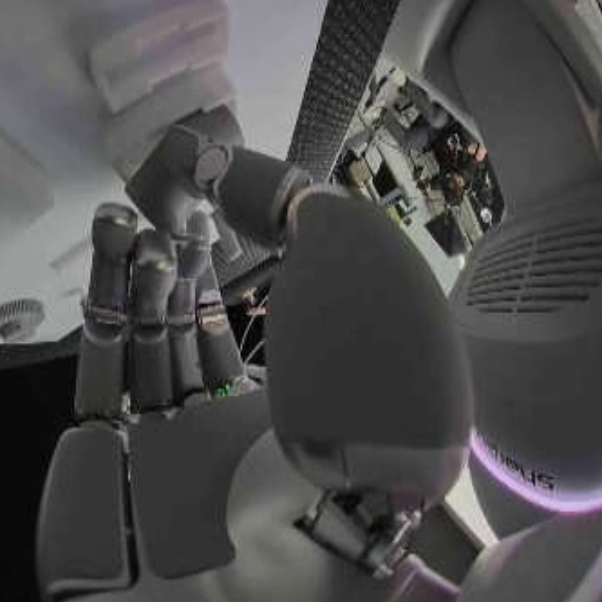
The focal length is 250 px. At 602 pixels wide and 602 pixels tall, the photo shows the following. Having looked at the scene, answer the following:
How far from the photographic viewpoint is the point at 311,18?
0.320 feet

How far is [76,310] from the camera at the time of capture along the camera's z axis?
21.0 centimetres

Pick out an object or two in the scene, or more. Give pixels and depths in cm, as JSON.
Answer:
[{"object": "small raised block", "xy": [159, 49], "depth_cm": 6.2}]

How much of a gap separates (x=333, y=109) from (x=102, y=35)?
0.685 feet

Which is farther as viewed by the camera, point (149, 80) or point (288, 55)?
point (288, 55)

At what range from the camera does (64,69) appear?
1.62 inches

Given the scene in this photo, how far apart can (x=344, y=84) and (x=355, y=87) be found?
22 mm

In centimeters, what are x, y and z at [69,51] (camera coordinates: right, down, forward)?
(-7.7, -6.7, 3.8)

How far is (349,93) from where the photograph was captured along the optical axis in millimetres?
197

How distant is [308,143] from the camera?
0.786ft

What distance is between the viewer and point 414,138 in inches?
83.93

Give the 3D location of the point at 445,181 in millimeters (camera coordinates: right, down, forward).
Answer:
(1673, -981, 2393)

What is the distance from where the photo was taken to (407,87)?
5.723 feet

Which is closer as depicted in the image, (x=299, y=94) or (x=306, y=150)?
(x=299, y=94)

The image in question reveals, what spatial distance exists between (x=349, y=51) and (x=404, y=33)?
0.466ft

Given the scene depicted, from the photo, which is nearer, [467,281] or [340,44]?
[340,44]

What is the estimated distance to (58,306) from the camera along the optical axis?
0.567 feet

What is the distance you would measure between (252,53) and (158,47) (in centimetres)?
5.4
